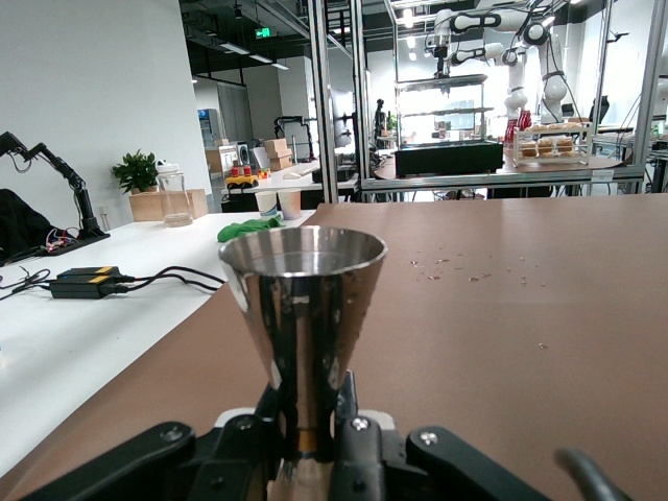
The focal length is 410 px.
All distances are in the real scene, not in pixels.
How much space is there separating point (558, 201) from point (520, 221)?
26.9cm

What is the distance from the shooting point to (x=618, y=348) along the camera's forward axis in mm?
434

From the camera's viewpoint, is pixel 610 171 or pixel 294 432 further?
pixel 610 171

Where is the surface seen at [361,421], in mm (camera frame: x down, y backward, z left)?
(49, -120, -7)

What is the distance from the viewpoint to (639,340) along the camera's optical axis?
44.4 cm

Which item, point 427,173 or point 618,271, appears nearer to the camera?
point 618,271

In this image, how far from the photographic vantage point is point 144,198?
141.1 centimetres

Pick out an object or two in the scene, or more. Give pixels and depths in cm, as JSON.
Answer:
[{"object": "jigger", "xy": [305, 312], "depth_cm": 10.1}]

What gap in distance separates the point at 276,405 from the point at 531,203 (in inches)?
46.98

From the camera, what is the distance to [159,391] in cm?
42.4

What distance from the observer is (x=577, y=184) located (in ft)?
5.61

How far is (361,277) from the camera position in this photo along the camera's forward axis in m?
0.10

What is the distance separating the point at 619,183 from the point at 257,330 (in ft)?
6.61

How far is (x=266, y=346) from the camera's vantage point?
110 mm

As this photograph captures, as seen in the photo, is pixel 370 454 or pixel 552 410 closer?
pixel 370 454

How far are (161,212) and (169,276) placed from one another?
692 millimetres

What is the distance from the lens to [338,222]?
1104 millimetres

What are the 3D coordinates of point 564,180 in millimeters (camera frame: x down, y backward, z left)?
(-319, -1708, -966)
